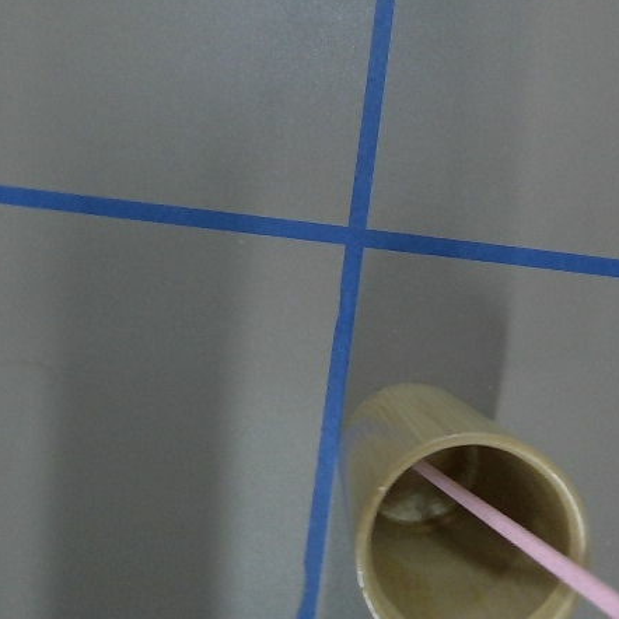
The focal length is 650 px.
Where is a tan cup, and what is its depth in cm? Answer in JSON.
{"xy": [429, 562], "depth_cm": 29.8}
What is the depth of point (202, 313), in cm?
35.1
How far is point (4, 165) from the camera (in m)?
0.349
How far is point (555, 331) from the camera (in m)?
0.353
